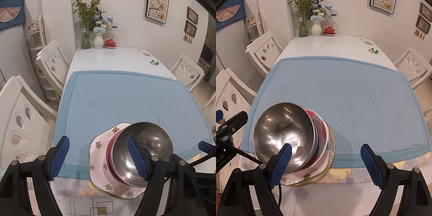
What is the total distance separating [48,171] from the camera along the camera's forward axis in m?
0.056

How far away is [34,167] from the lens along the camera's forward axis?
0.053 m

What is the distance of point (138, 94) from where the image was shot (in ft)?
1.435

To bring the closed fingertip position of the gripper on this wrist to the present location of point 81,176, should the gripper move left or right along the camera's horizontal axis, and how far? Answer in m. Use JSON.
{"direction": "left", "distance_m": 0.051}

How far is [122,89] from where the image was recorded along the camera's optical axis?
44.5 cm

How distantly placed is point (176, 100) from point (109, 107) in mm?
370

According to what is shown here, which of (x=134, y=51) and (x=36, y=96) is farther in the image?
(x=134, y=51)

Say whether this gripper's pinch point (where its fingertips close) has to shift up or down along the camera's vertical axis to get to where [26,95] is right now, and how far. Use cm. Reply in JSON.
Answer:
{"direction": "up", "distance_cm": 9.1}

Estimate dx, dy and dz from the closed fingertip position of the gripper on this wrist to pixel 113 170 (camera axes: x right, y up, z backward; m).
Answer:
(0.025, -0.066, -0.019)

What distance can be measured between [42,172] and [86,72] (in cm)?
51.6

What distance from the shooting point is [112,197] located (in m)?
0.189

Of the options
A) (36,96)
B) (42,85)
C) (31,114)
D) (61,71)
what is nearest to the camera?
(31,114)

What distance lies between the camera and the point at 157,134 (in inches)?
6.88

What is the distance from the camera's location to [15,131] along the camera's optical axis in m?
0.204

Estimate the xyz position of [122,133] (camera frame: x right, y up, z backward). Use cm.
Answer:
(2.6, -4.4, -17.2)

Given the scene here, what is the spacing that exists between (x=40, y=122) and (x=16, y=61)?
77.5 cm

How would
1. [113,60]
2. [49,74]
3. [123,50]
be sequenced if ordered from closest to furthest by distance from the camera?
[49,74] < [113,60] < [123,50]

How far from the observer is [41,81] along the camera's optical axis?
1023 mm

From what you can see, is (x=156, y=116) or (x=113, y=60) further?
(x=113, y=60)

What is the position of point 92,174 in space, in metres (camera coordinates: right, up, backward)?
(-0.029, -0.144, -0.185)

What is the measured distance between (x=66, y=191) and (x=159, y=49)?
56.83 inches

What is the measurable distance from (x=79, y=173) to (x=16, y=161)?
20.4cm

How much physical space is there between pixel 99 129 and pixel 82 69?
40.1 cm

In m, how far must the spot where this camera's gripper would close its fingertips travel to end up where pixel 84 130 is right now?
0.183

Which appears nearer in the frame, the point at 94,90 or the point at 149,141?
the point at 149,141

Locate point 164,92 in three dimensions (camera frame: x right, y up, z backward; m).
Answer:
(0.297, 0.084, -0.478)

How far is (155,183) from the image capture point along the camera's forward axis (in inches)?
1.95
